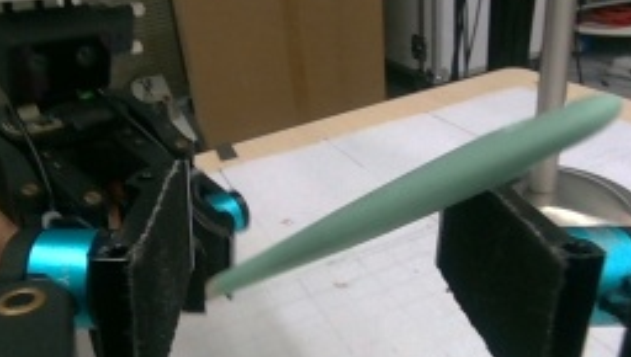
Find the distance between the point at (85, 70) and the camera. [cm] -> 21.2
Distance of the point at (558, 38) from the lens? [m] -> 0.371
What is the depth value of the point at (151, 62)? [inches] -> 98.8
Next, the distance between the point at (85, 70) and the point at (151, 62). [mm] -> 2453
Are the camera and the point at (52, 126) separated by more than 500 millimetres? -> No
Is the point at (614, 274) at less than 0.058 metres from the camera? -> No
